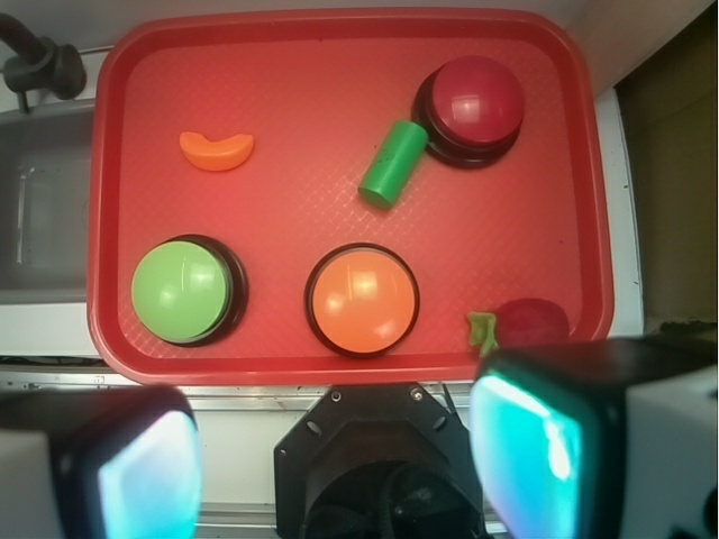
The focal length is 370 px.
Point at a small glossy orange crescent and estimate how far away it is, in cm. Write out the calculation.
Position in the image: (217, 149)
Edges: (183, 150), (251, 153)
Apparent size = sqrt((251 - 183)^2 + (153 - 150)^2) = 68 px
Physical size: about 5.4 cm
Distance from the camera = focal length * physical size / apparent size = 370 * 5.4 / 68 = 29.4 cm
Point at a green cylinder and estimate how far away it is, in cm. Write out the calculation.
Position in the image: (392, 164)
Edges: (371, 204), (417, 123)
Apparent size = sqrt((417 - 371)^2 + (204 - 123)^2) = 93 px
Physical size: about 6.9 cm
Distance from the camera = focal length * physical size / apparent size = 370 * 6.9 / 93 = 27.5 cm
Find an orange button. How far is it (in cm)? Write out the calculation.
Position in the image: (364, 297)
Edges: (306, 299), (419, 299)
Apparent size = 419 - 306 = 113 px
Physical size: about 8.2 cm
Distance from the camera = focal length * physical size / apparent size = 370 * 8.2 / 113 = 26.8 cm
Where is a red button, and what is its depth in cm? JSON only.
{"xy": [473, 100], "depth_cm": 26.9}
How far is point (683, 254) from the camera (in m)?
0.270
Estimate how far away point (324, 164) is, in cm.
30.2
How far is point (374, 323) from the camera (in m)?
0.261
